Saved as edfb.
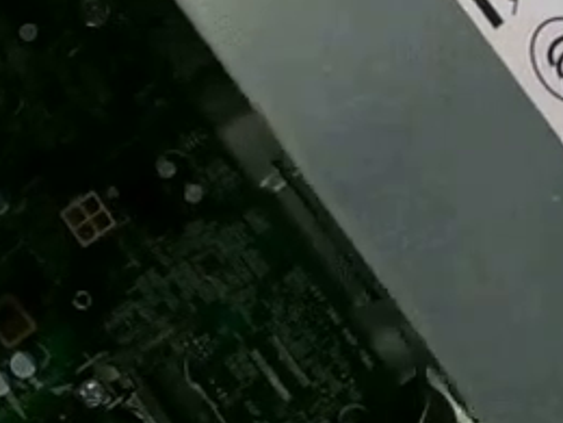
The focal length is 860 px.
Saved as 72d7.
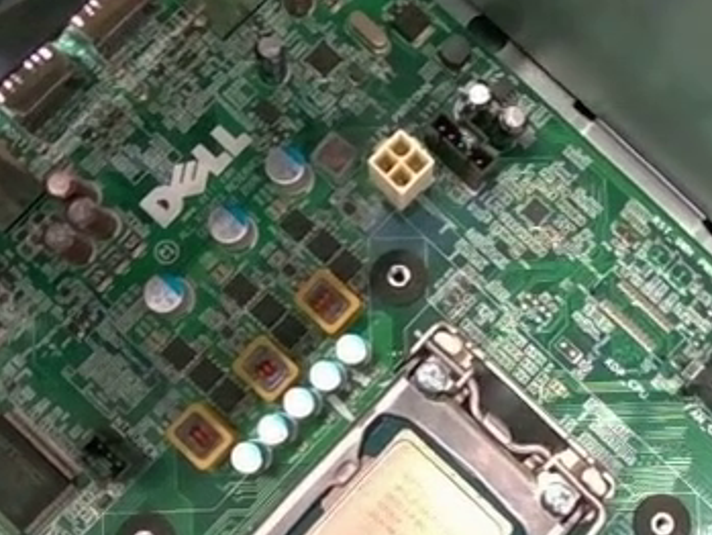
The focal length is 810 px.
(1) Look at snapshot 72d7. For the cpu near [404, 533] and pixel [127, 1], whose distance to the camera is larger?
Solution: Farther: pixel [127, 1]
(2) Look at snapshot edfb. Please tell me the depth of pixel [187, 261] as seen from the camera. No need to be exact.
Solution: I'd say 21 centimeters.
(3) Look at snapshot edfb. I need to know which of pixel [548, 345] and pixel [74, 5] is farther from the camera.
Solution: Pixel [74, 5] is deeper.
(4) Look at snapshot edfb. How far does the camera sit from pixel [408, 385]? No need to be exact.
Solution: 22 centimeters.
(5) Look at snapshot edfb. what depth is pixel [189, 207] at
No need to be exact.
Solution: Around 21 centimeters.
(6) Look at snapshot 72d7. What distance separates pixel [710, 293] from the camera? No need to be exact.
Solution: About 17 centimeters from the camera.
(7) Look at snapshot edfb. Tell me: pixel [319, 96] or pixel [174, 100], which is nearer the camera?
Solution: Pixel [319, 96] is the nearer one.
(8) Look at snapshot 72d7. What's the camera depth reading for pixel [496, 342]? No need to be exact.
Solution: Depth: 17 centimeters.
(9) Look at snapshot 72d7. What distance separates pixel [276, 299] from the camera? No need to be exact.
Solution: Maybe 17 centimeters.
